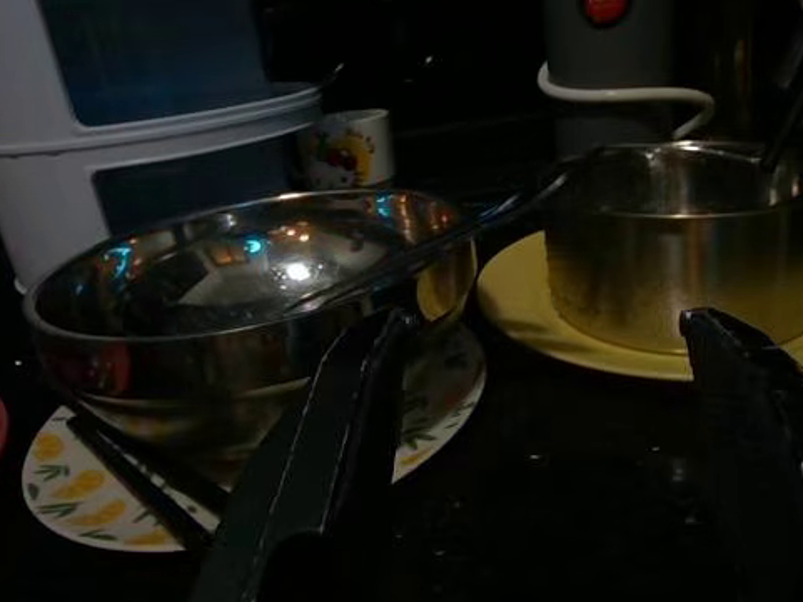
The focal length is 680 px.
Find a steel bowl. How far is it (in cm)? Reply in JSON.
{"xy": [187, 285], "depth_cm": 31.7}
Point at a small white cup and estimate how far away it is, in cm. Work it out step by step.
Pixel: (348, 152)
Opposite edges: (303, 153), (391, 145)
Size in the image = √((391 − 303)² + (153 − 145)²) = 88 px
Physical size ≈ 7.3 cm
Depth = focal length × physical size ÷ size in the image = 680 × 7.3 ÷ 88 = 56.4 cm
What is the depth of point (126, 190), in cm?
41.4
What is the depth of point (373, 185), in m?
0.57
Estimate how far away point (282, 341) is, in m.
0.22
